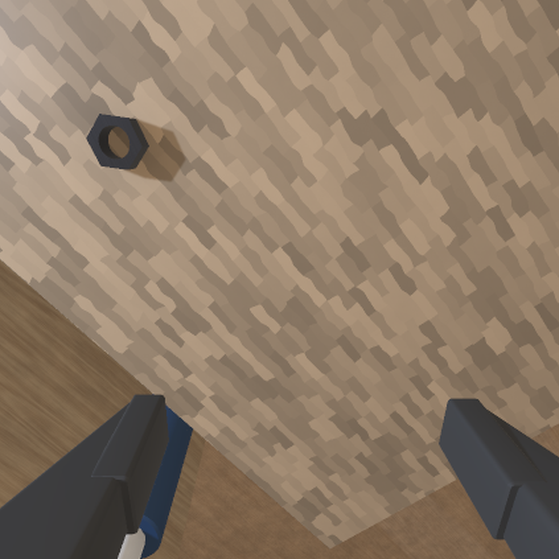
**what sideways move puts the gripper in line with the nut?
a. right 5.7 inches
b. left 5.7 inches**
b.

**Which way and how far, horizontally and vertically, to line the fingers up with point (333, 44)?
a. right 1.6 inches; up 5.4 inches
b. left 1.6 inches; up 5.4 inches
c. left 1.6 inches; down 5.4 inches
d. right 1.6 inches; down 5.4 inches**
a.

**In 3D, how far are the fingertips from point (173, 362)?
a. 3.2 inches
b. 6.6 inches
c. 13.4 inches**
c.

**Along the tool's pointing axis, how far past the tip is the nut?
a. 1.0 inches
b. 10.8 inches
c. 2.2 inches
d. 4.9 inches**
b.

**How far must the end effector move forward until its tips are level with point (333, 44)?
a. 11.1 inches
b. 25.1 inches
c. 16.7 inches
d. 7.4 inches**
a.

